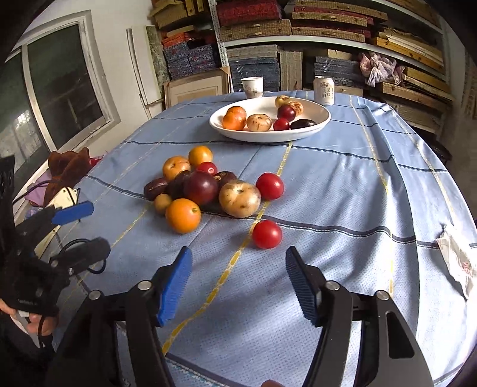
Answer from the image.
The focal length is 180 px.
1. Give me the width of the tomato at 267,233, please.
26 mm.
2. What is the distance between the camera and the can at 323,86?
410 mm.
